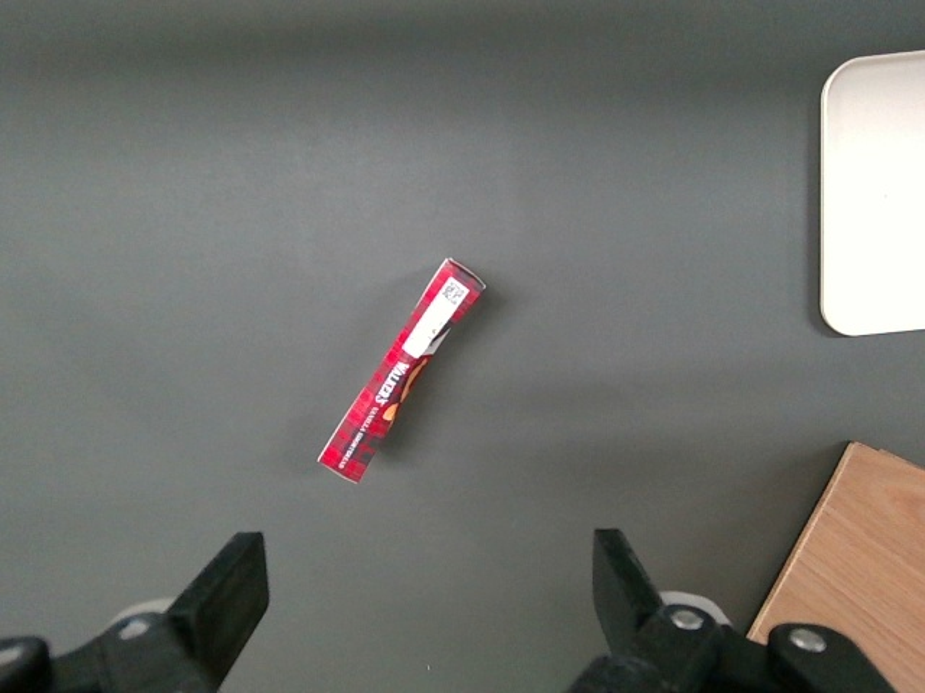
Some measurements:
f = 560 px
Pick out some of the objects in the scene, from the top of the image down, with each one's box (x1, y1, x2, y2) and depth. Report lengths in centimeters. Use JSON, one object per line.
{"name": "white tray", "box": [821, 51, 925, 335], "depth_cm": 53.7}
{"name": "red snack box", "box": [318, 258, 486, 482], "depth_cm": 47.9}

